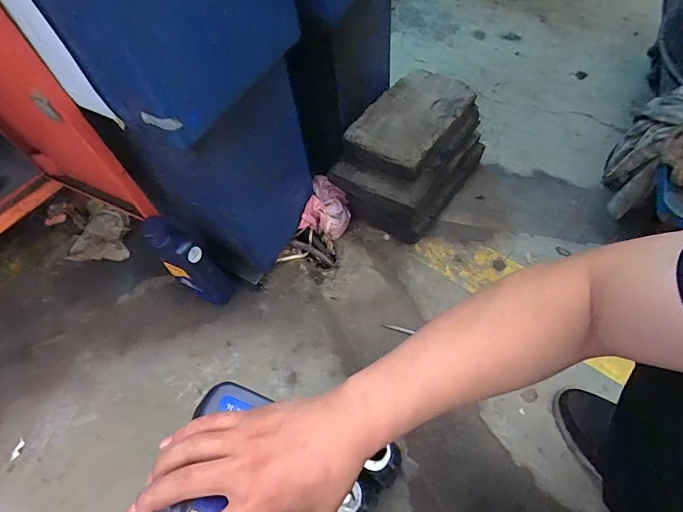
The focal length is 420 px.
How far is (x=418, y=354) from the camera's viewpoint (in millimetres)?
369

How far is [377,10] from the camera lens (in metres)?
0.764

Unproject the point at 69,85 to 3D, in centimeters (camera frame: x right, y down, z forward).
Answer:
(-36.9, -23.1, 56.6)

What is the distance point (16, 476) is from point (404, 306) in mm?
815

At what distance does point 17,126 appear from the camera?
79.0 centimetres

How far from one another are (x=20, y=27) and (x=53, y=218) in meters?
0.563

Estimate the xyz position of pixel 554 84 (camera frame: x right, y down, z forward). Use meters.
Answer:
(0.577, -0.464, 1.131)

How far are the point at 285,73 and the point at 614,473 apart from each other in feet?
2.678

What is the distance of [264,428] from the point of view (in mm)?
356

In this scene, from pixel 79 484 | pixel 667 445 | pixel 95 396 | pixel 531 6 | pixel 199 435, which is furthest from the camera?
pixel 531 6

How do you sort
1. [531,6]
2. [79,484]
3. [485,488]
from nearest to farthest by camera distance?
1. [485,488]
2. [79,484]
3. [531,6]

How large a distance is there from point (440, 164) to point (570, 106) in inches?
18.60

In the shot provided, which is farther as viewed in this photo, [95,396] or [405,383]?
[95,396]

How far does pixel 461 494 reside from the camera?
0.698m

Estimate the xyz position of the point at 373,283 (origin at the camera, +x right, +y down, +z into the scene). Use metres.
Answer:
(0.070, 0.060, 0.916)

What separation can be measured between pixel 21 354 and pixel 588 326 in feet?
3.629

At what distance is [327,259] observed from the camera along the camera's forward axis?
3.224 feet

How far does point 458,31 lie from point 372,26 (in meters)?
0.645

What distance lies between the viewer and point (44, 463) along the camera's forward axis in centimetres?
79.8

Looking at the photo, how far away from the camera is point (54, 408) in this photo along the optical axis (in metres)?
0.852

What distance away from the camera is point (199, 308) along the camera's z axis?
0.939 meters

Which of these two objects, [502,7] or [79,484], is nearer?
[79,484]

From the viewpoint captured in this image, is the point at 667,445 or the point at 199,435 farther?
the point at 667,445
